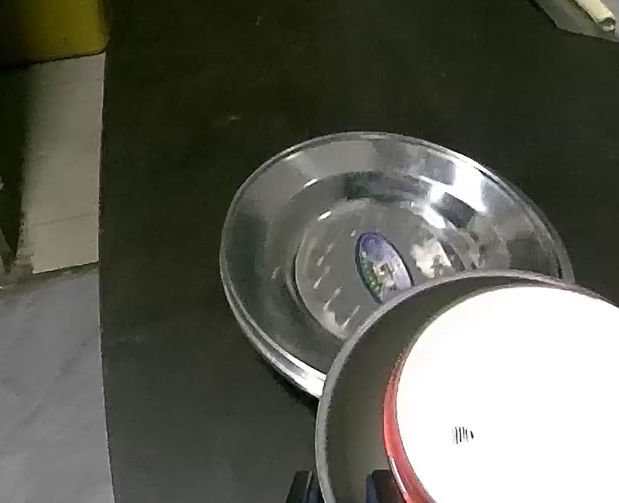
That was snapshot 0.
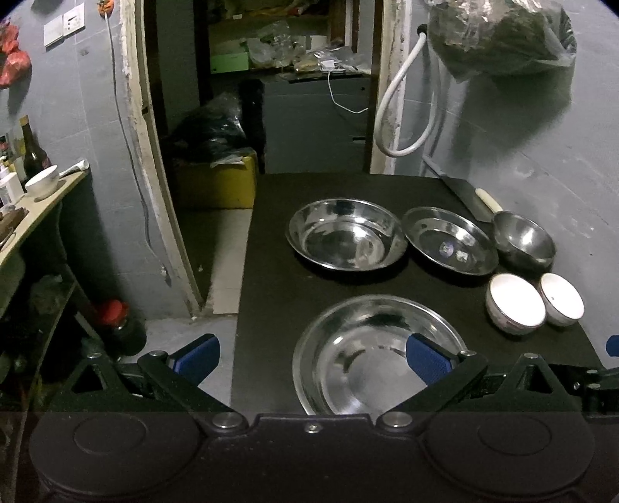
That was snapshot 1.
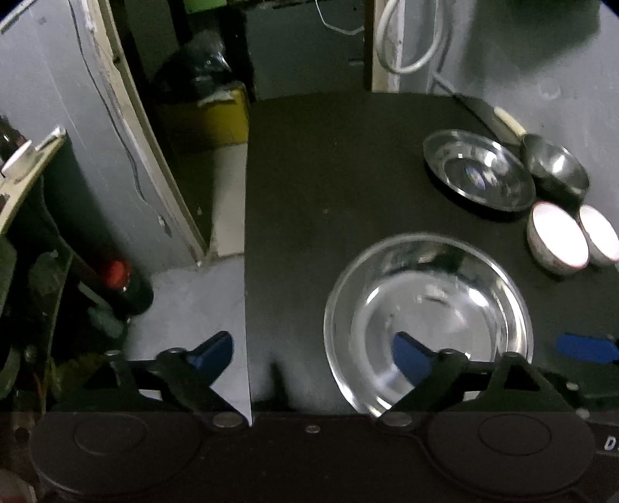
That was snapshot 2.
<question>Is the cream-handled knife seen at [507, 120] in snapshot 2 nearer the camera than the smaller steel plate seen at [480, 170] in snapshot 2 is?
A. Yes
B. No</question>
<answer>B</answer>
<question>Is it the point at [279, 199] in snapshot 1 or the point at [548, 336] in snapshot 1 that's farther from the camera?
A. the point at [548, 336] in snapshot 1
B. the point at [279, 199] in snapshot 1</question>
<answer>B</answer>
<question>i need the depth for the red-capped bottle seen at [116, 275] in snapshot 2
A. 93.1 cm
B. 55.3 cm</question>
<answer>A</answer>
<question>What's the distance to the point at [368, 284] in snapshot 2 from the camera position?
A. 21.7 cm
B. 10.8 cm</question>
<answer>A</answer>
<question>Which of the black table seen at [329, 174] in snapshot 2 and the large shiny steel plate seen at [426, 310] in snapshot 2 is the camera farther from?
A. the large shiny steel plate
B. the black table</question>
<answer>B</answer>
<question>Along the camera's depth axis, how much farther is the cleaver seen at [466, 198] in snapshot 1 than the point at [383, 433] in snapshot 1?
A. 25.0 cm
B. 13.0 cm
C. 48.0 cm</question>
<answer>C</answer>
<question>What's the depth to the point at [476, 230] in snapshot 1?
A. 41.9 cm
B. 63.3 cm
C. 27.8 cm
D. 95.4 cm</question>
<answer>A</answer>
